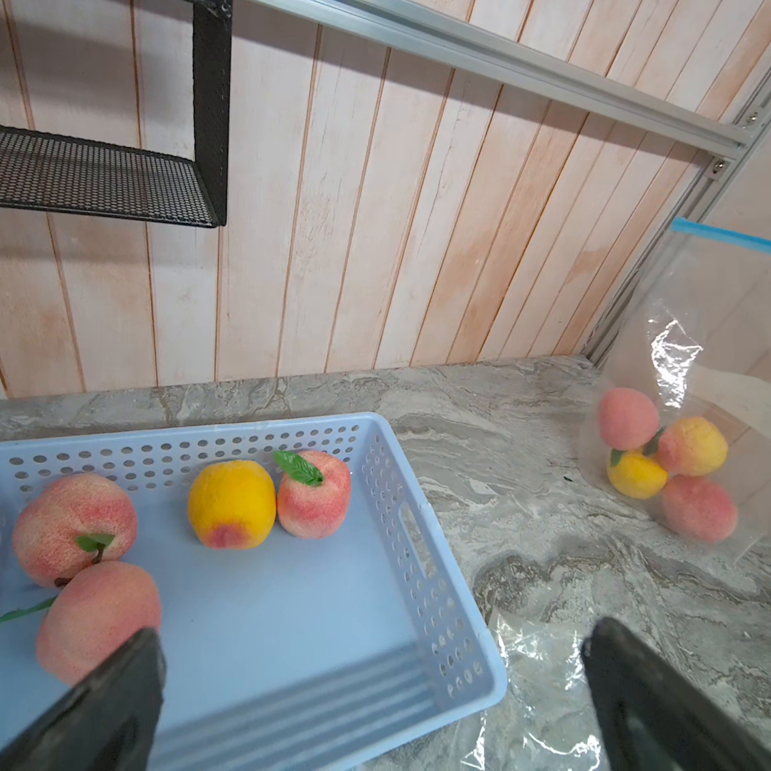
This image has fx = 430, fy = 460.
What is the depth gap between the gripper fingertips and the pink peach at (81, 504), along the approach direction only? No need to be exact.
Approximately 182 millimetres.
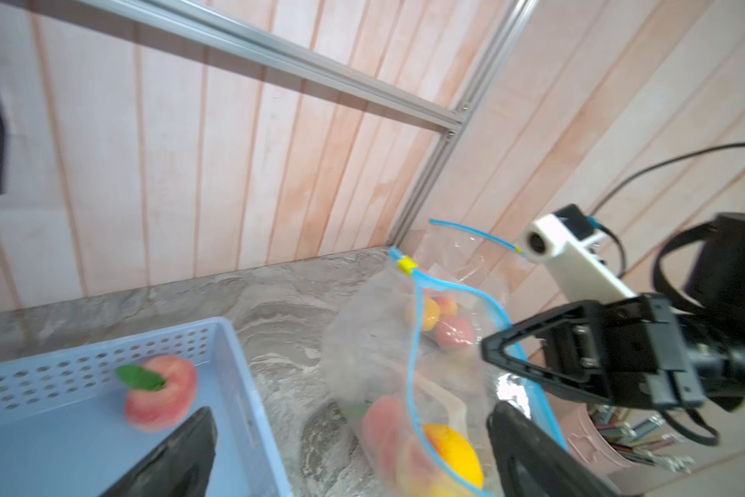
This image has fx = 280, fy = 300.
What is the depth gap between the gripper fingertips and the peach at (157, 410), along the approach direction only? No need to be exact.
Approximately 132 millimetres.
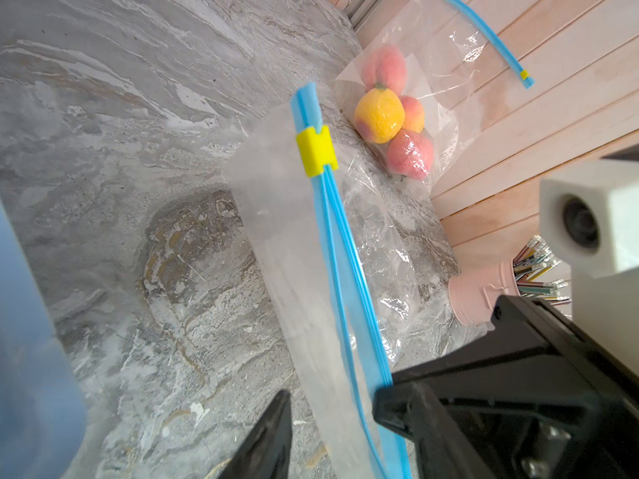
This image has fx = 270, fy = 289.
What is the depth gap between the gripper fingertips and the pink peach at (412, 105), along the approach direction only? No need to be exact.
Approximately 410 millimetres.
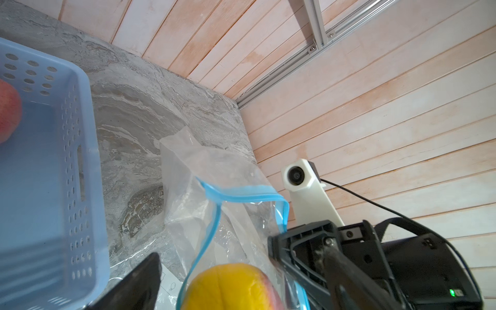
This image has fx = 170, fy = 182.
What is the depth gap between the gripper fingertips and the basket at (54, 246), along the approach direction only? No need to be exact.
Approximately 76 millimetres.
